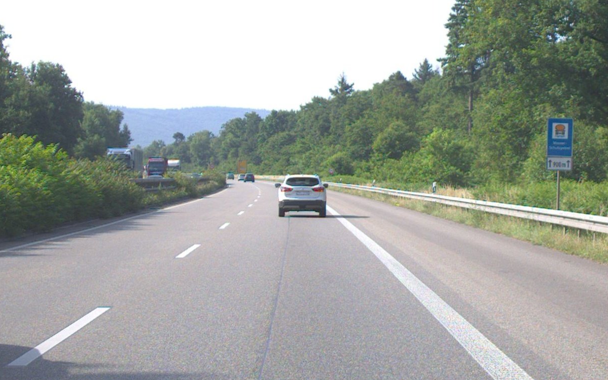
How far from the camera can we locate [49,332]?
648 inches

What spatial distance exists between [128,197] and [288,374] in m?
50.4

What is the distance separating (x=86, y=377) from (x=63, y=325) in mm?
4270

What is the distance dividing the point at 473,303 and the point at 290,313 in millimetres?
2758

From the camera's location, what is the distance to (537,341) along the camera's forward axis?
1580 cm

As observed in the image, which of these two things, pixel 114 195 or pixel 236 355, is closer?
pixel 236 355

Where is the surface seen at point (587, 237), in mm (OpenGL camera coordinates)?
(6005, -999, -36435)

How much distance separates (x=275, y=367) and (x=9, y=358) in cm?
225

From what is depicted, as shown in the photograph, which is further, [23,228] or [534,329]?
[23,228]

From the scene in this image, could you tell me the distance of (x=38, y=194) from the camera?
4211 cm

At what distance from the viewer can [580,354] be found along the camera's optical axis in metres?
14.7

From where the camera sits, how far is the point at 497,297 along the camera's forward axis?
21253 millimetres

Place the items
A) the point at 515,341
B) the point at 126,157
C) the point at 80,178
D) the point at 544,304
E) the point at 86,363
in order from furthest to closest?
the point at 126,157, the point at 80,178, the point at 544,304, the point at 515,341, the point at 86,363

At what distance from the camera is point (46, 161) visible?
161ft

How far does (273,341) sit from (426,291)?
7077 mm

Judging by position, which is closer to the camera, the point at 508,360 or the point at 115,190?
the point at 508,360

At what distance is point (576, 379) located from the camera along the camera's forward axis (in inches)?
505

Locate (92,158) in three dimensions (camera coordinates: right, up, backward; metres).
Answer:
(-7.46, 1.13, -60.97)

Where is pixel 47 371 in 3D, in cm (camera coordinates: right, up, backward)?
(-195, -137, -1314)

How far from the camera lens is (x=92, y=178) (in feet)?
172

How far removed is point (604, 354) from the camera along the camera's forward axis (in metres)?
14.7

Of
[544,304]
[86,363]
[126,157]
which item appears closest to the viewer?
[86,363]

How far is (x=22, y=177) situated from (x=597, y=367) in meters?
30.5
